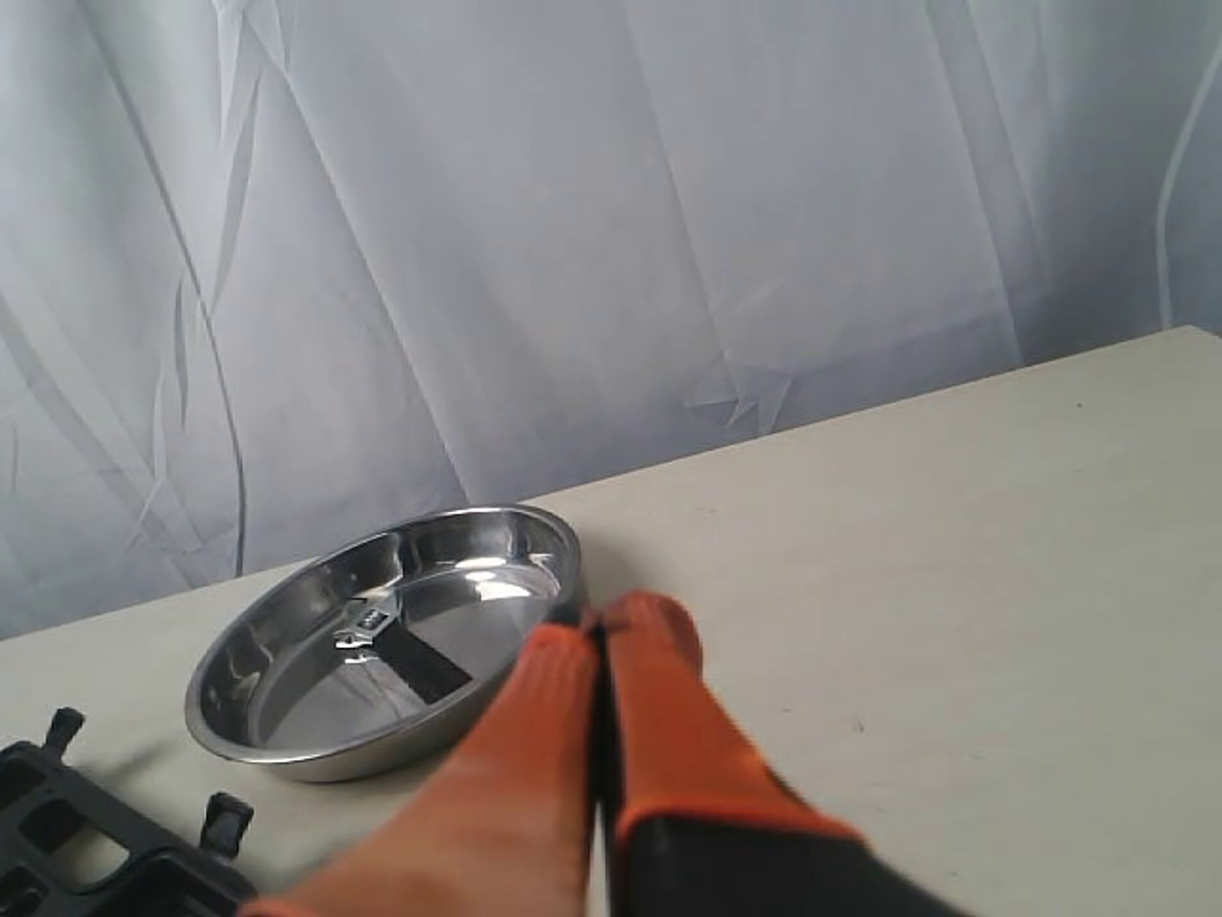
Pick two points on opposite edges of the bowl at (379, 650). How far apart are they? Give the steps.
Real span ≈ 21.8 cm
Edge pixels: (197, 739), (580, 560)
Span in pixels = √((580 − 197)² + (739 − 560)²) = 423 px
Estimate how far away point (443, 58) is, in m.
0.658
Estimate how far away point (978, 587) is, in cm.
46.1
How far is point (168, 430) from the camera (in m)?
0.782
